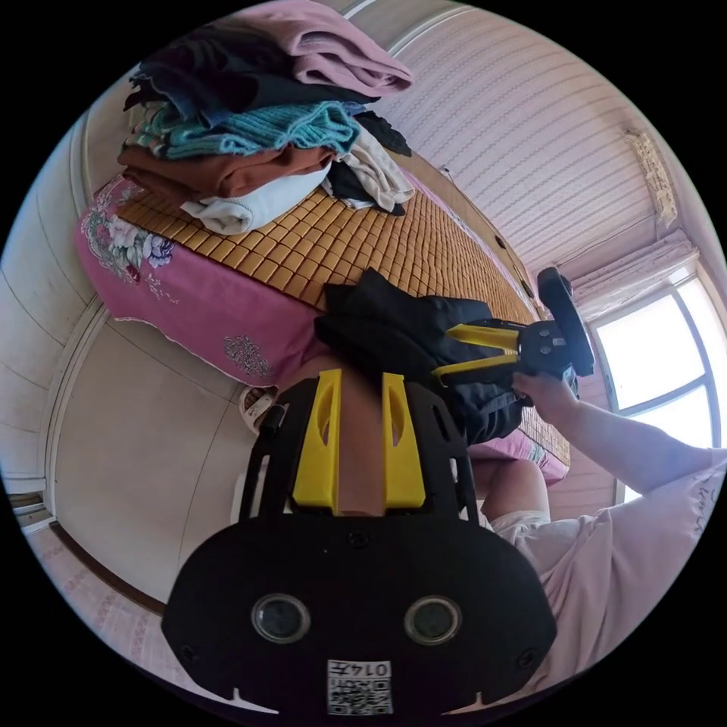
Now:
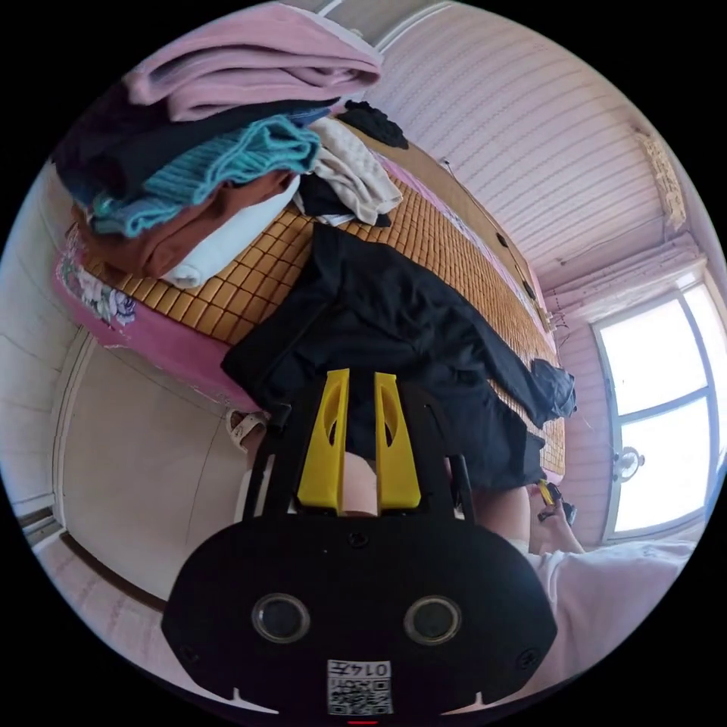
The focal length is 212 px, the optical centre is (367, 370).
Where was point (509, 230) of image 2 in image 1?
[506, 234]
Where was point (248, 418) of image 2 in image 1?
[264, 398]
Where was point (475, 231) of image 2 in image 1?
[475, 231]
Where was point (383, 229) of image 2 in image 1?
[398, 218]
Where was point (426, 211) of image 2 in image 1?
[432, 209]
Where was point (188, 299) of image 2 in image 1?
[230, 245]
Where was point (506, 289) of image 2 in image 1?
[506, 284]
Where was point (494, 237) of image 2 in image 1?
[493, 238]
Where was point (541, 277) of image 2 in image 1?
[538, 280]
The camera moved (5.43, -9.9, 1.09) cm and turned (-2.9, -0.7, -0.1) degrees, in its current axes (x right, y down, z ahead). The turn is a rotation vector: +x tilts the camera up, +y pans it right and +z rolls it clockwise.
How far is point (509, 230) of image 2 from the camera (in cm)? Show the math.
Match in image 1: (506, 234)
Lens distortion: too large to triangulate
Depth ≈ 156.3 cm
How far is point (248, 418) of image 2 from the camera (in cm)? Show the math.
Match in image 1: (264, 398)
Lens distortion: too large to triangulate
Depth ≈ 65.8 cm
